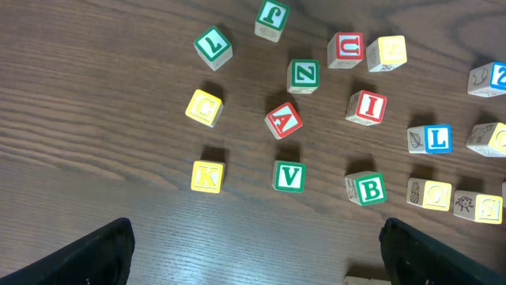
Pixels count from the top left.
Prompt: To touch the wooden block located at (477, 207) and then the wooden cube located at (368, 102), should the gripper travel to the left or right?
Response: Left

Prompt: Does nudging the wooden cube located at (368, 102) on its left side, as the camera sees it, move it closer or farther, relative to the wooden block located at (477, 207)?
Response: Closer

Prompt: Using top-left origin pixel coordinates, which of the wooden block located at (477, 207) or the wooden cube located at (368, 102) has the maximum vertical coordinate?
Response: The wooden block

